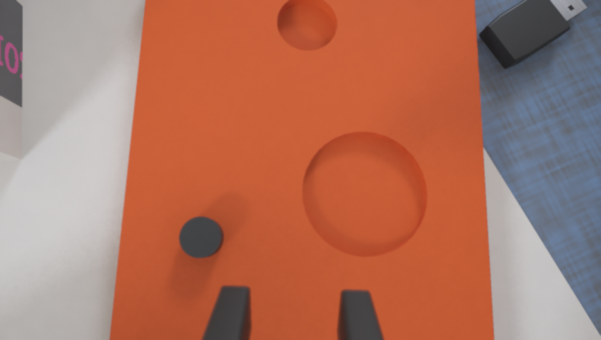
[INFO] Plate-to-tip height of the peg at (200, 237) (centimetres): 0.7
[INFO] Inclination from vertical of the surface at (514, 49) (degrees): 86
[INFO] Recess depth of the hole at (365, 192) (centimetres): 0.4
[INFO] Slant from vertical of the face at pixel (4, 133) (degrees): 0
